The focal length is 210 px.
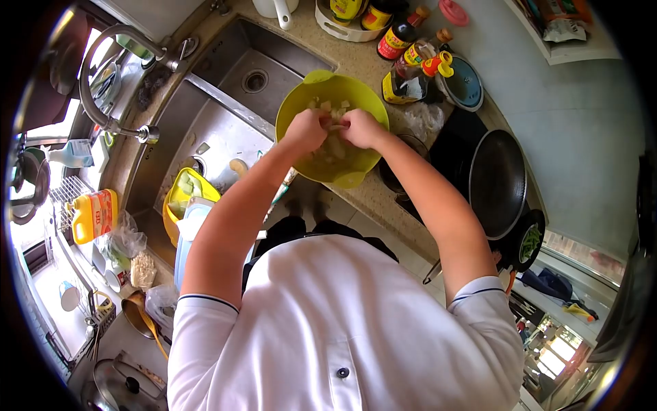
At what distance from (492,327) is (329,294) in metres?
0.22

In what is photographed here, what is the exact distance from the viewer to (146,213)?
0.64 metres

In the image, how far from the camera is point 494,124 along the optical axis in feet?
1.82

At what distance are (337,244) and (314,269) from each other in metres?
0.07

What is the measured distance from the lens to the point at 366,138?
382 millimetres

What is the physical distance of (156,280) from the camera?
50.7 centimetres

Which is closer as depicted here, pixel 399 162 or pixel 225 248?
pixel 225 248

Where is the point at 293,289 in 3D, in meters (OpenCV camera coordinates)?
(-0.055, 0.122, 0.276)

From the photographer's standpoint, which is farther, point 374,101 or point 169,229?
point 169,229

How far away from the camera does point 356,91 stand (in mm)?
420

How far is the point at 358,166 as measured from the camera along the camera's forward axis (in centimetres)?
49.0

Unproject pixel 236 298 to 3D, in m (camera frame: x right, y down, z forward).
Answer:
(-0.131, 0.131, 0.243)

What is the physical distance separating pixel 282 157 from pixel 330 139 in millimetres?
192

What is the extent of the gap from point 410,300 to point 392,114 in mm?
471

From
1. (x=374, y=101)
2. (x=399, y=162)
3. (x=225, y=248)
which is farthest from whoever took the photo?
(x=374, y=101)

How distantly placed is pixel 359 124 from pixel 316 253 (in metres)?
0.25

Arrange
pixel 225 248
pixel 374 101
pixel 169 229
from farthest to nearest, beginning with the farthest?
pixel 169 229 > pixel 374 101 > pixel 225 248

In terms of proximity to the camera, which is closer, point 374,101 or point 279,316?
point 279,316

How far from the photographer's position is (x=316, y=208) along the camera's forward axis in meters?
1.30

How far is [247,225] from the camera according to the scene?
29.3 centimetres

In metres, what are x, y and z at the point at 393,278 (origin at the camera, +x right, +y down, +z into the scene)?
(0.091, 0.114, 0.291)

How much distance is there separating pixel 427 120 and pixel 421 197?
0.29 metres

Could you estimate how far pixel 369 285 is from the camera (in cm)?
27.6
